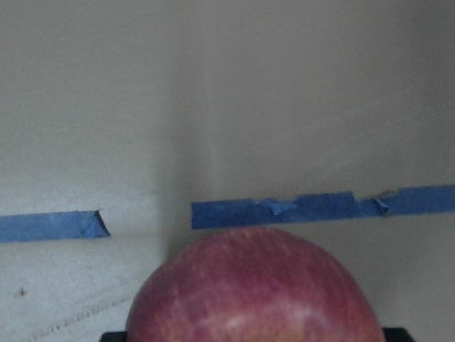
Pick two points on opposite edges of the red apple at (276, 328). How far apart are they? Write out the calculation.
Physical size: about 6.9 cm
Edges: (127, 328), (380, 328)
Size in the image = 380 - 127 = 253 px
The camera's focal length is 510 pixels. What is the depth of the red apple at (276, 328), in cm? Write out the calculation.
Distance from the camera = focal length * physical size / size in the image = 510 * 6.9 / 253 = 13.9 cm
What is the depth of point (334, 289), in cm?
13.8
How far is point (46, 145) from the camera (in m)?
0.19
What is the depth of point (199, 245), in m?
0.15
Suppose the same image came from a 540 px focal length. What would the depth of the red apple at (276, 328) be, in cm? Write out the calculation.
Distance from the camera = focal length * physical size / size in the image = 540 * 6.9 / 253 = 14.7 cm
